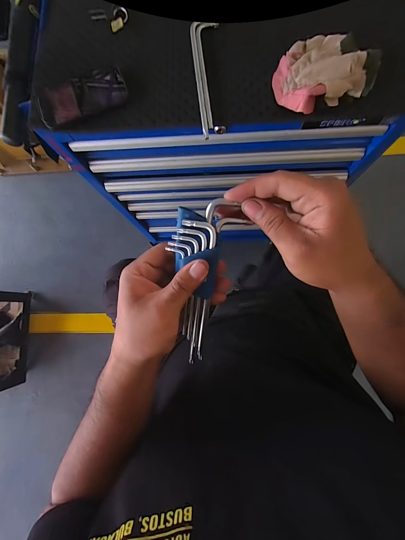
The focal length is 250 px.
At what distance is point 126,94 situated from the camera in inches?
17.25

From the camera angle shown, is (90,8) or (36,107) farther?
(90,8)

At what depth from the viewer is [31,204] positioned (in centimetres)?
157.6

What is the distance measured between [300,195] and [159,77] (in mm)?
409

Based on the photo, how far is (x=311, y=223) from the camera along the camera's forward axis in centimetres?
19.9

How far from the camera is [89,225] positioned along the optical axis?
5.406 feet

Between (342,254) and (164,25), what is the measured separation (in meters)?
0.545

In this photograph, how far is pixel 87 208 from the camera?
63.39 inches

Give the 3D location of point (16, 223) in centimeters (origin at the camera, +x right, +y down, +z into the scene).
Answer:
(-117.2, -29.6, 158.8)

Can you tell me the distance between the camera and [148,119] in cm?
43.9

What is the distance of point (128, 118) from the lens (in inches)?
17.26

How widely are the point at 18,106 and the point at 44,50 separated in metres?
0.119

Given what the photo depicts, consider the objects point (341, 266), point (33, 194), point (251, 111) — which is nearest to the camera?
point (341, 266)

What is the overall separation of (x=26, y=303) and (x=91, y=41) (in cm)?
131.5

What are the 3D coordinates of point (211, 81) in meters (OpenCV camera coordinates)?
(0.016, -0.327, 0.435)

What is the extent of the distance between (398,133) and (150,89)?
0.457 meters

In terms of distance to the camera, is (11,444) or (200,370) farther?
(11,444)

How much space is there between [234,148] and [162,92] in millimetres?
212

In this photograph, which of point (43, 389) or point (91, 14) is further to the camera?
point (43, 389)

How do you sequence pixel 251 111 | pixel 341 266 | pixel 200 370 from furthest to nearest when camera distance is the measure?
pixel 251 111, pixel 200 370, pixel 341 266

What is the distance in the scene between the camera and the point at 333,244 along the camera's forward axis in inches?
7.43

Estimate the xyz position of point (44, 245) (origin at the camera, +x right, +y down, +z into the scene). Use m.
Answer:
(-0.997, -0.157, 1.589)

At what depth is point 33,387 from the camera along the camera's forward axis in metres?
1.350
